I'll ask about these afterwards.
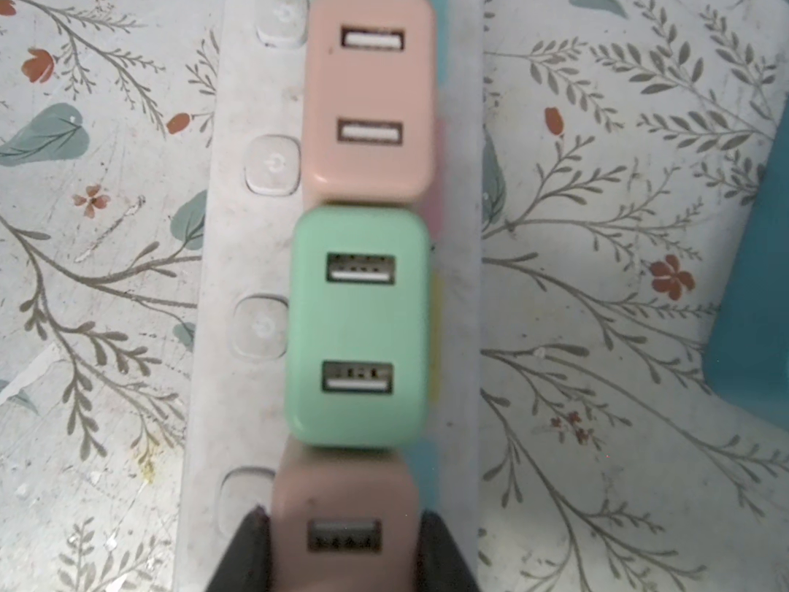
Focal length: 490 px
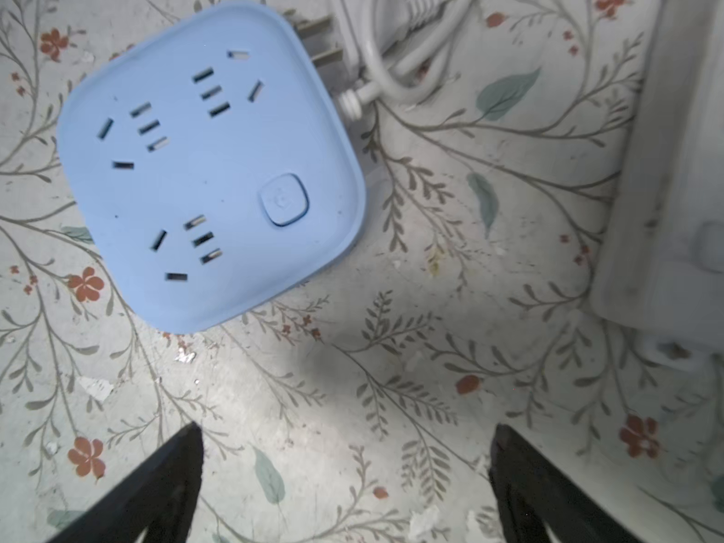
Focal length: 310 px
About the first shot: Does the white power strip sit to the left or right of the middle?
left
